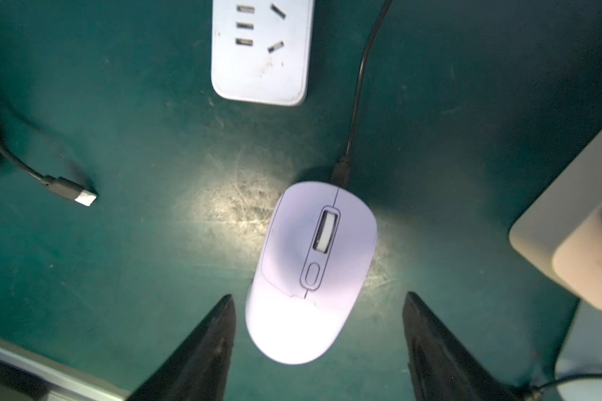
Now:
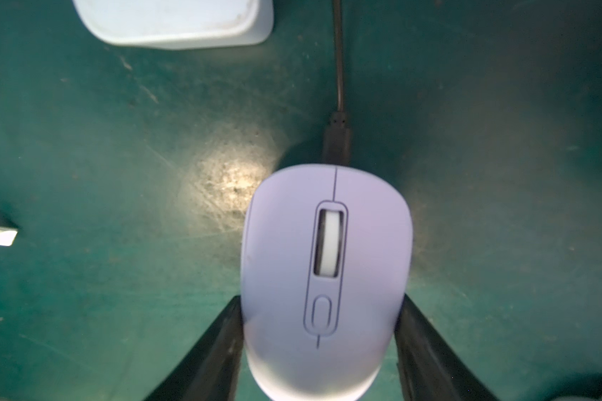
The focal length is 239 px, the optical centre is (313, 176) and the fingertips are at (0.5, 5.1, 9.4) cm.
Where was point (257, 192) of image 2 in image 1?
[285, 193]
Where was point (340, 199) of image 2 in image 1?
[337, 207]
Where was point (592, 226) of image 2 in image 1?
[492, 257]
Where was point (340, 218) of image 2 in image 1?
[335, 218]
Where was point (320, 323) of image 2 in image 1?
[310, 280]
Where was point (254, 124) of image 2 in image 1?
[282, 152]
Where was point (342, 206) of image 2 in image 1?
[337, 211]
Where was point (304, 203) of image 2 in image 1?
[315, 204]
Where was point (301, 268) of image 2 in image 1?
[305, 242]
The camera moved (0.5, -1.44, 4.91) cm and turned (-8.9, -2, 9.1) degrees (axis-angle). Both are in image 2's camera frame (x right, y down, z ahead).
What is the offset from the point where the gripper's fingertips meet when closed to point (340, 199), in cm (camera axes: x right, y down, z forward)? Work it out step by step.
Same point in image 1: (337, 207)
Lens distortion: small
Corrected for the turn = (337, 207) rotated by (8.9, 2, -9.1) degrees = (347, 165)
Shift in y = 165 - 199 = -34 px
Pixels from centre = 165 - 176 = -11 px
Depth = (focal length · move down - pixels from centre · move ahead) / shift = (239 · (-1.44) - (-11) · 4.91) / (-34) = (-344.16 - (-54.01)) / (-34) = -290.15 / (-34) = 8.5 cm
Right of the camera = (x - centre x) · depth / focal length = (340 - 313) · 8.5 / 239 = 1.0 cm
Down from the camera = (y - centre y) · depth / focal length = (199 - 176) · 8.5 / 239 = 0.8 cm
Offset = (right, down, depth) - fingertips = (1.0, 0.8, 8.5) - (0.5, 5.1, 9.4) = (0.5, -4.3, -0.9) cm
Between the fingers? no
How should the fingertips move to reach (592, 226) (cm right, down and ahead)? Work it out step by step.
Same point in image 1: (492, 257)
Lens distortion: small
Corrected for the turn = (492, 257) rotated by (8.9, 2, -9.1) degrees = (507, 190)
Shift in x = 507 - 592 = -85 px
Pixels from centre = 507 - 313 = 194 px
Depth = (focal length · move right - pixels from centre · move ahead) / shift = (239 · 0.5 - 194 · 4.91) / (-85) = (119.5 - 952.54) / (-85) = -833.04 / (-85) = 9.8 cm
Right of the camera ≈ 11.4 cm
Down from the camera ≈ 1.9 cm
Offset = (right, down, depth) - fingertips = (11.4, 1.9, 9.8) - (0.5, 5.1, 9.4) = (10.9, -3.2, 0.4) cm
Between the fingers? no
